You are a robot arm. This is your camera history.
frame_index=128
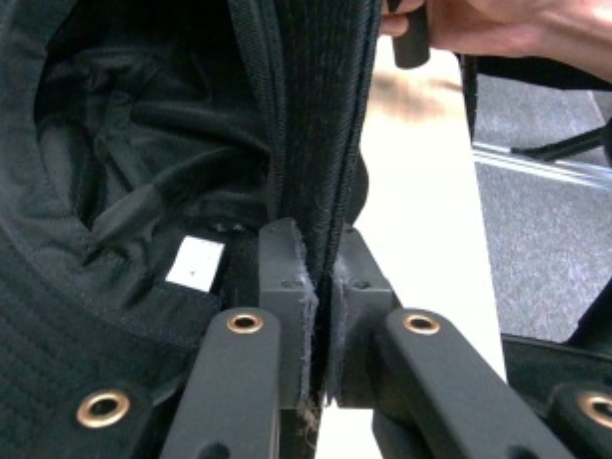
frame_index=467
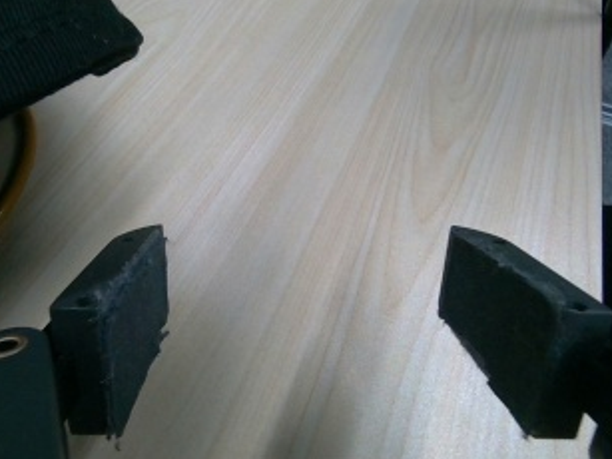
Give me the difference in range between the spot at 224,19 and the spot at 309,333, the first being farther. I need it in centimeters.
10.1 centimetres.
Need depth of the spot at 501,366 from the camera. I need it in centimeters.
8.5 centimetres.
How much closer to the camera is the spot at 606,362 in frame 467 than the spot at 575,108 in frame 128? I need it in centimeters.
157.9 centimetres.
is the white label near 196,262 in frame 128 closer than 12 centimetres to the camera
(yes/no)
No.
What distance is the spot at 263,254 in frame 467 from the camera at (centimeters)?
16.4 centimetres.
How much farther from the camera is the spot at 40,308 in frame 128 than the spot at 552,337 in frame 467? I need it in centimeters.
10.1 centimetres.
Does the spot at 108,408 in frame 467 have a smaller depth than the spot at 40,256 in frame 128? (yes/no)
Yes.
